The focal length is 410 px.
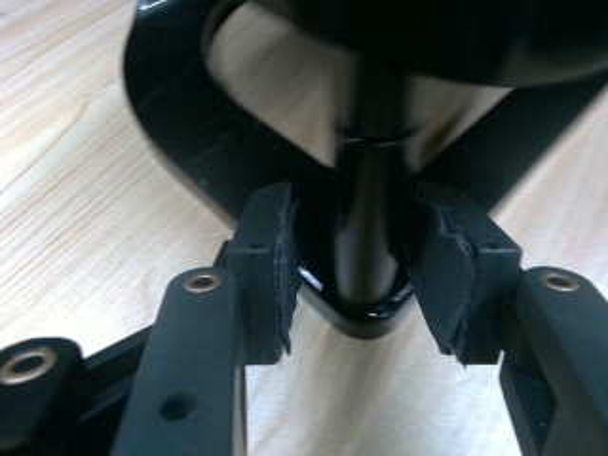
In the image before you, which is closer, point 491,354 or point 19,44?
point 491,354

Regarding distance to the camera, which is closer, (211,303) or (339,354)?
(211,303)

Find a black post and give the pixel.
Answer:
(365,190)

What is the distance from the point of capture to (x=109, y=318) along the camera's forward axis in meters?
0.137

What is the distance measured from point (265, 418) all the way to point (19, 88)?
0.205 meters

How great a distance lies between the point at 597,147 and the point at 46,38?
0.935 ft

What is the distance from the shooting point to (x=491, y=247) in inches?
2.88

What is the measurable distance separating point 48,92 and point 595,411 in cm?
24.7

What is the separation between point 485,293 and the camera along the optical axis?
2.90 inches

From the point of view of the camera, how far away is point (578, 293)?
0.216 feet

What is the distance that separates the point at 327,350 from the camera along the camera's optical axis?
0.125 meters

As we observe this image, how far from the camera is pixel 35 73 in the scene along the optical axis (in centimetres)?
22.0

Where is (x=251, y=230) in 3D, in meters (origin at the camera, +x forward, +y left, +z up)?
(0.083, 0.010, -0.001)

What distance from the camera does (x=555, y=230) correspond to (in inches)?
5.55

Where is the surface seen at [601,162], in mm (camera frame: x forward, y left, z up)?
(157, -118, 26)

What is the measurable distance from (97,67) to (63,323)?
14.4 cm

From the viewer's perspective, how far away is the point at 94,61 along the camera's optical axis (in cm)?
22.2

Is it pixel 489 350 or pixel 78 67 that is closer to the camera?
pixel 489 350
